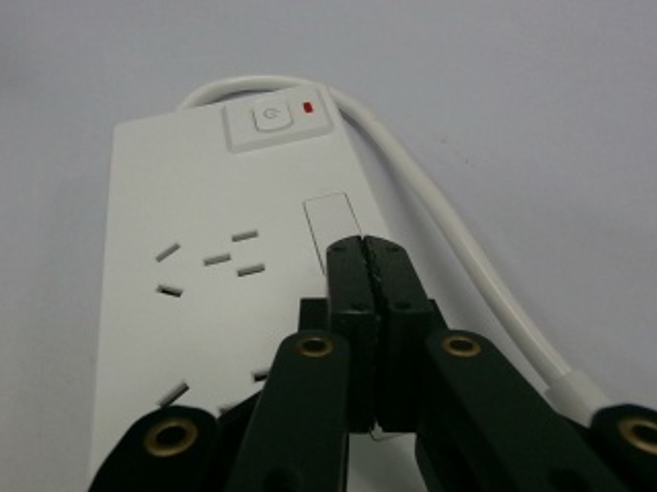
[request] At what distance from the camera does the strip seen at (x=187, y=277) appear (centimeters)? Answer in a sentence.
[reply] The strip seen at (x=187, y=277) has a depth from the camera of 12.3 centimeters.
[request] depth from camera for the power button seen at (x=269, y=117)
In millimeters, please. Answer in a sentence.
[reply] From the lens, the power button seen at (x=269, y=117) is about 159 millimeters away.
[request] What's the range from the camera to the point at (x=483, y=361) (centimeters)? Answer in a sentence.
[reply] From the viewpoint of this photo, the point at (x=483, y=361) is 6.7 centimeters away.
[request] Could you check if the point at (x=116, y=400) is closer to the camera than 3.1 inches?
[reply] No
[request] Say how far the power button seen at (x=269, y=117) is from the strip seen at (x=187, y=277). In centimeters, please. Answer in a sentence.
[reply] The straight-line distance between the power button seen at (x=269, y=117) and the strip seen at (x=187, y=277) is 6.8 centimeters.
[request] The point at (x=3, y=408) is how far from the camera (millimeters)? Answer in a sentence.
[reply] The point at (x=3, y=408) is at a depth of 128 millimeters.
